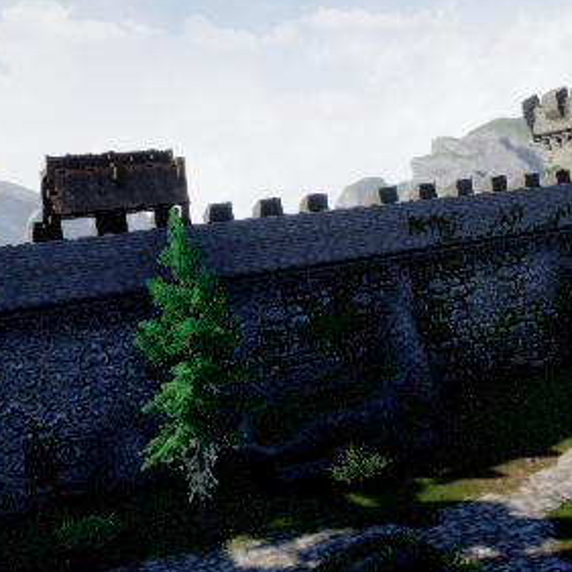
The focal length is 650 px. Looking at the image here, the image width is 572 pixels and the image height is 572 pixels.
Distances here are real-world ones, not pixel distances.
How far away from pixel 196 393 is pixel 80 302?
9.46m

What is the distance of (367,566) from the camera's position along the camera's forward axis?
17311mm

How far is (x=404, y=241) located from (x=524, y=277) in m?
9.17

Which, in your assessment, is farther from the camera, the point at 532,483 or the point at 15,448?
the point at 15,448

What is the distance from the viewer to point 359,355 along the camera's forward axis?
3493 centimetres

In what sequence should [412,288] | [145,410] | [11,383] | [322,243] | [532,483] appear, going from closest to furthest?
1. [145,410]
2. [532,483]
3. [11,383]
4. [322,243]
5. [412,288]

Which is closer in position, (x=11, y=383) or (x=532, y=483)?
(x=532, y=483)

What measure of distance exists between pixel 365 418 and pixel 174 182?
13457mm

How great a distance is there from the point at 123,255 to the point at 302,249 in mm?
8859

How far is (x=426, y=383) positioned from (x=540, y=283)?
11.1 m

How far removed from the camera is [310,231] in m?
32.7

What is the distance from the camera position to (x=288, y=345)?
33104 millimetres

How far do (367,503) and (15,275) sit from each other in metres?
16.1

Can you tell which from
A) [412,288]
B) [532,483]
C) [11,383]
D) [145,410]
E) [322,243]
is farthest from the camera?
[412,288]

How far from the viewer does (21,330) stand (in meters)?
27.7

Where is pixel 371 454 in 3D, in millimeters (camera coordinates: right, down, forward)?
(3141, 5932, 26098)

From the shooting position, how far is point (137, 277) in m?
29.1

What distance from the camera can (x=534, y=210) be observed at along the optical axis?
39294 millimetres

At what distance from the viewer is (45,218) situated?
30652mm

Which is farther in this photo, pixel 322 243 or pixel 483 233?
pixel 483 233

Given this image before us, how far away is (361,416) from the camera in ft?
92.1

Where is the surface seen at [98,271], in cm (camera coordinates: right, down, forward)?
(-810, -80, 2837)

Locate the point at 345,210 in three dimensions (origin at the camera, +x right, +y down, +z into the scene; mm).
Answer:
(3037, -4079, 33585)
